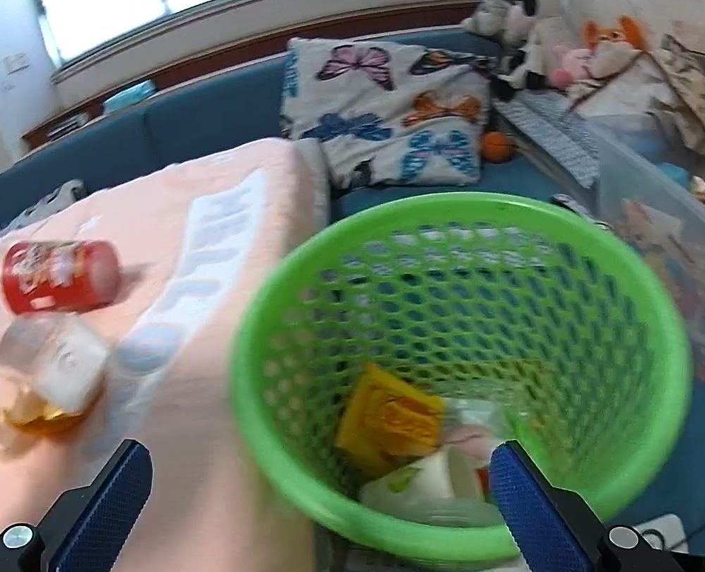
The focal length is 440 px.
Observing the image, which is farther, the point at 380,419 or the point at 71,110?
the point at 71,110

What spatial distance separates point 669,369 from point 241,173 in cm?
49.2

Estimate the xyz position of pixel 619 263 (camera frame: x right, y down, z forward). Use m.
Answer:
(0.178, -0.019, 0.252)

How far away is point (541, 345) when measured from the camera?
0.36 m

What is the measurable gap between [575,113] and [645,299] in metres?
0.78

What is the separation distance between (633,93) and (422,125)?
1.843 feet

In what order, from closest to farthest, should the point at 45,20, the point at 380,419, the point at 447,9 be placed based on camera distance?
the point at 380,419, the point at 447,9, the point at 45,20

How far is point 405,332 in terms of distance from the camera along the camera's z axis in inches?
15.62

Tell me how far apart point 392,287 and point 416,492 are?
0.17 m

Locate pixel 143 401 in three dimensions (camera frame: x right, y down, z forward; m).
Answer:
(-0.132, 0.072, 0.246)

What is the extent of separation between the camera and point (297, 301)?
30.0cm

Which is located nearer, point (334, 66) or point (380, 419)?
point (380, 419)

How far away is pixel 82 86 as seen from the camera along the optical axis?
1.71 meters

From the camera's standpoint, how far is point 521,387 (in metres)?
0.39

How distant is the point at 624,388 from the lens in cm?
23.9

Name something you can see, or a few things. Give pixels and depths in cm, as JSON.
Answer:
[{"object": "white cup", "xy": [421, 478], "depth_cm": 29.9}, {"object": "green basket", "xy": [458, 220], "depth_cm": 33.9}, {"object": "yellow wrapper", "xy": [389, 419], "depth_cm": 35.9}, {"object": "can", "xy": [61, 277], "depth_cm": 31.0}]

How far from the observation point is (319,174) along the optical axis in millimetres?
1044

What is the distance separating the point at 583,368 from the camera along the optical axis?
307 millimetres
